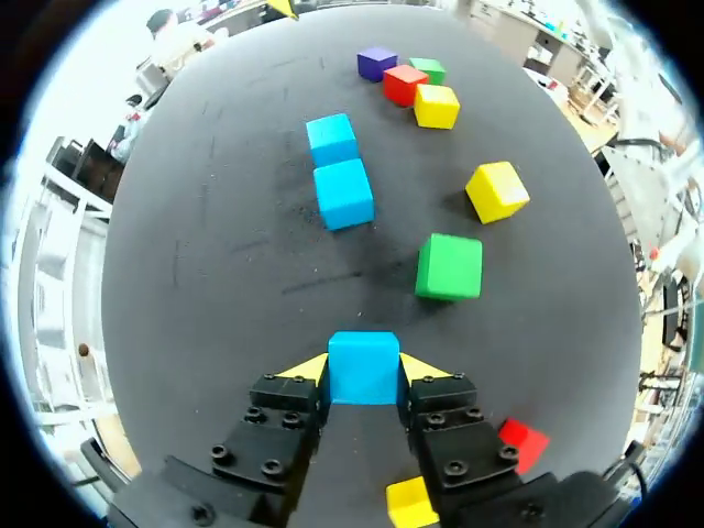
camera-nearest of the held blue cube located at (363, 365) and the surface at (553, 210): the held blue cube located at (363, 365)
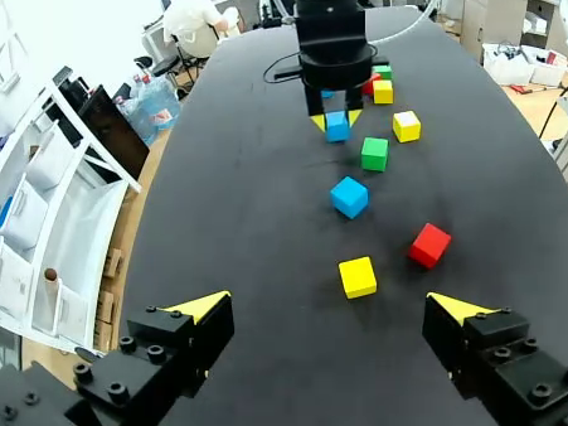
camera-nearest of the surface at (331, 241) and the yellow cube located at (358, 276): the yellow cube located at (358, 276)
